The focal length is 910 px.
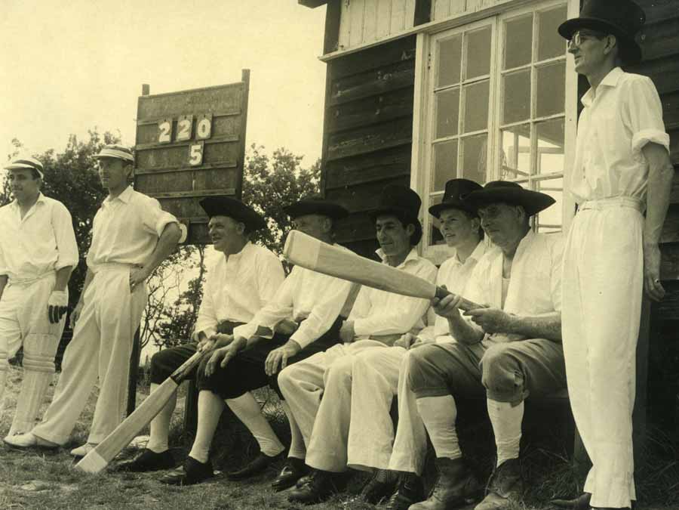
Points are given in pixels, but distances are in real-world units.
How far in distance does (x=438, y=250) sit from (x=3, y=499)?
3.13 m

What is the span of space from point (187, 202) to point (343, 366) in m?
3.36

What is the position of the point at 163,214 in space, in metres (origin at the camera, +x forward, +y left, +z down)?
(6.55, 1.27, -0.29)

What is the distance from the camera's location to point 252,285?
609 cm

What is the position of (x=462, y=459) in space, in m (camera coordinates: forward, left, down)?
(4.23, -0.57, 0.95)

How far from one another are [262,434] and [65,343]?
9.86 meters

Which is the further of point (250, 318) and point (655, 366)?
point (250, 318)

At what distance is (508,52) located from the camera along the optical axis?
239 inches

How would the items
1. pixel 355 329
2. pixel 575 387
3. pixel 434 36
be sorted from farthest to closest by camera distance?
pixel 434 36
pixel 355 329
pixel 575 387

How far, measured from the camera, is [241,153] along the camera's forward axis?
760 cm

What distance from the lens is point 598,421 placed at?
354 cm

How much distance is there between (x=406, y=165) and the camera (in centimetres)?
654

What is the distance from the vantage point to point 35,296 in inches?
261

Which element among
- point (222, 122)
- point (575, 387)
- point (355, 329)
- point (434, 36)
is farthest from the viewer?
point (222, 122)

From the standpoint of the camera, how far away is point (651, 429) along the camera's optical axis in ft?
15.4

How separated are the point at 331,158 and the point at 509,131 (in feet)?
5.35

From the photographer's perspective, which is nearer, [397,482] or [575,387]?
[575,387]

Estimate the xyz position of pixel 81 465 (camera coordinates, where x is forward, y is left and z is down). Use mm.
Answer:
(5438, 1545, 1254)

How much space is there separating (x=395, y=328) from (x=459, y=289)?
16.6 inches

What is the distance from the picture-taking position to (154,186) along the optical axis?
805 cm

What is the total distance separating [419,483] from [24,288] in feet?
12.0

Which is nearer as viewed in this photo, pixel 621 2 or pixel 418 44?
pixel 621 2

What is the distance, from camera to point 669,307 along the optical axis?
4.83 meters
